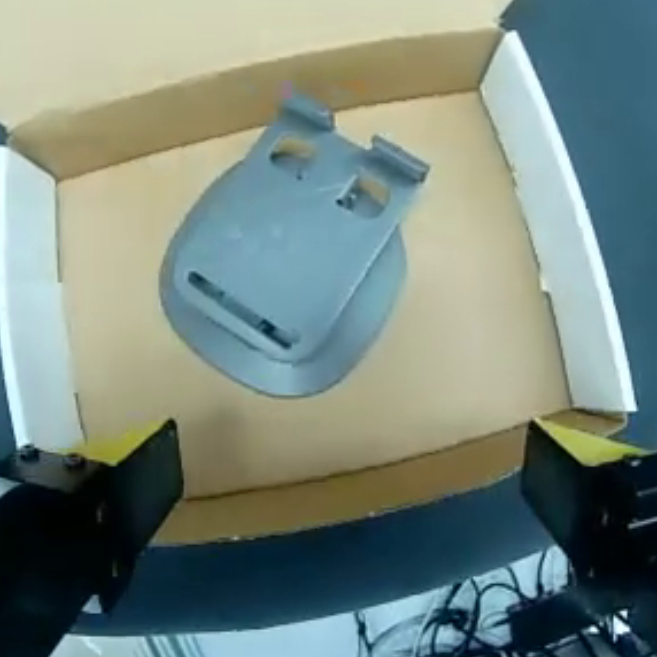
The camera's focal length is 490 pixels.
(1) From the cardboard box @ (295, 508), in which camera directions and by how much does the grey metal phone stand @ (286, 272) lie? Left/right, up/down, forward/back please. [centimetres]
Solution: 0.4 centimeters to the left, 7.8 centimeters up, 2.4 centimeters forward
(2) Do you think the grey metal phone stand @ (286, 272) is too wide for the gripper fingers if they open to 11 centimeters?
Solution: no
